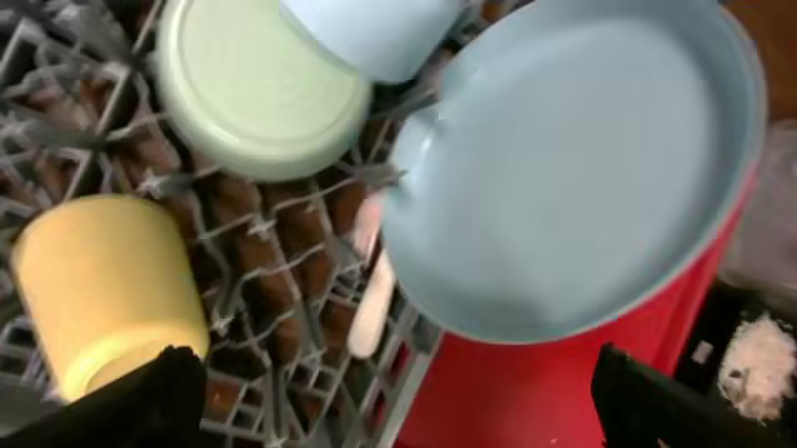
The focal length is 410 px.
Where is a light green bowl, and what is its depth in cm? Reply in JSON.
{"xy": [267, 105], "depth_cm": 19.2}
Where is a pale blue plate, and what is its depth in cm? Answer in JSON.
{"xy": [579, 153], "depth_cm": 20.0}
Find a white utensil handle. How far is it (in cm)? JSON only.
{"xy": [366, 330], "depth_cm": 27.8}
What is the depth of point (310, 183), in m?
0.277
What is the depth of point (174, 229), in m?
0.222
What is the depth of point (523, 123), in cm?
22.9
